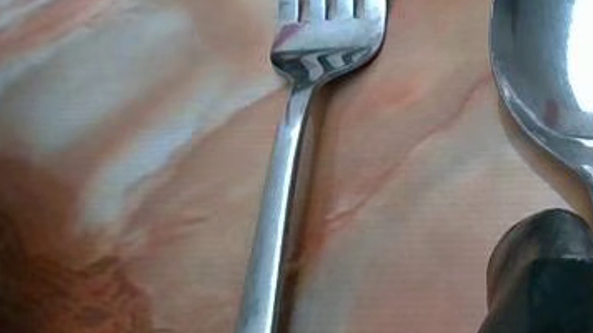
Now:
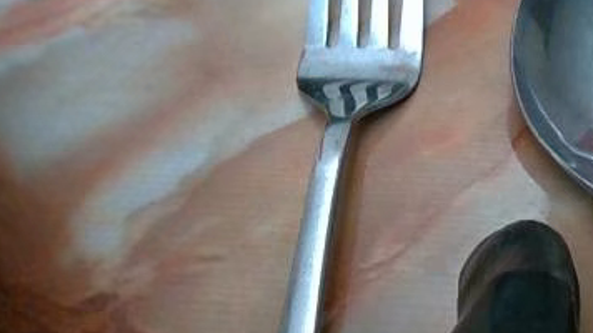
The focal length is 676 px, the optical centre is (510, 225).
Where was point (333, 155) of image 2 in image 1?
[297, 122]
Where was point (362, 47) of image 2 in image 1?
[330, 19]
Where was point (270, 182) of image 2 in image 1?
[248, 149]
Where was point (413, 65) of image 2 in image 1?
[377, 31]
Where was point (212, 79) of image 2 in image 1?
[198, 61]
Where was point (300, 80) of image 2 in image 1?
[273, 55]
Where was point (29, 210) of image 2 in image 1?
[45, 190]
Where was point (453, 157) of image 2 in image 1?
[411, 112]
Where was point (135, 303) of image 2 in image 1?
[133, 264]
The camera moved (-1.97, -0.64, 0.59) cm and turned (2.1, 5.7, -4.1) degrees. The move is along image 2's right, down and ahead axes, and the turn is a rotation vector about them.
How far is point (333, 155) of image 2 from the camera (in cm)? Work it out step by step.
In image 1: (297, 122)
Lens distortion: small
Corrected for the turn = (297, 122) rotated by (-2.1, -5.7, 4.1) degrees = (229, 126)
Shift in x = 229 - 333 = -104 px
Pixels from centre = 229 - 510 = -281 px
Depth = (focal length · move right - pixels from centre · move ahead) / shift = (676 · (-1.97) - (-281) · 0.59) / (-104) = (-1331.72 - (-165.79)) / (-104) = -1165.93 / (-104) = 11.2 cm
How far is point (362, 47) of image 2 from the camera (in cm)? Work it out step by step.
In image 1: (330, 19)
Lens distortion: small
Corrected for the turn = (330, 19) rotated by (-2.1, -5.7, 4.1) degrees = (273, 25)
Shift in x = 273 - 362 = -89 px
Pixels from centre = 273 - 510 = -237 px
Depth = (focal length · move right - pixels from centre · move ahead) / shift = (676 · (-1.97) - (-237) · 0.59) / (-89) = (-1331.72 - (-139.83)) / (-89) = -1191.89 / (-89) = 13.4 cm
